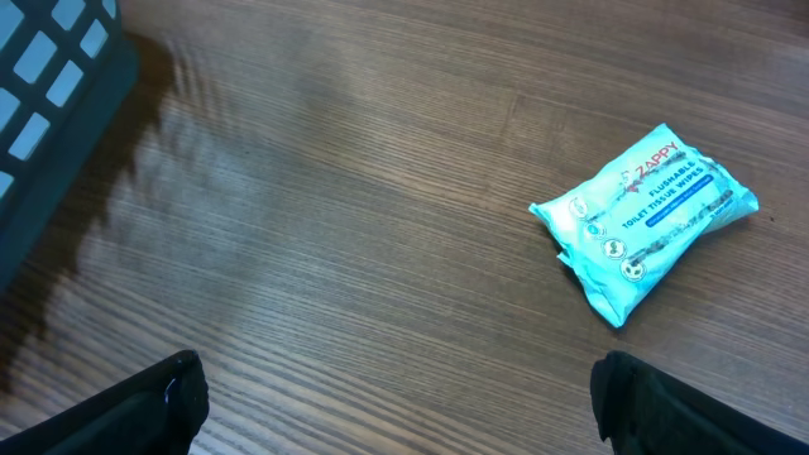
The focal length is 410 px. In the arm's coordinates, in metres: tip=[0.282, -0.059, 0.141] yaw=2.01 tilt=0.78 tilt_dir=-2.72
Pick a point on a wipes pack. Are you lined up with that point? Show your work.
Wipes pack: pixel (661, 196)
Going straight down, the gripper lands at: (397, 370)
Gap right in the image ≈ 0.155 m
Gap up in the image ≈ 0.100 m
Image right, in the arm's axes = (cos(yaw), sin(yaw)) = (cos(2.01), sin(2.01)) = (-0.425, 0.905)
Image up, in the arm's axes = (-sin(yaw), cos(yaw)) = (-0.905, -0.425)
Move = gap right × image right + gap up × image up = 0.155 × (-0.425, 0.905) + 0.100 × (-0.905, -0.425) = (-0.156, 0.098) m
New position = tip + move = (0.282, -0.059) + (-0.156, 0.098) = (0.126, 0.039) m
Distance to move = √((-0.156)² + 0.098²) = 0.184 m
Lined up (within 0.02 m)? 0.184 ≥ 0.02, so no
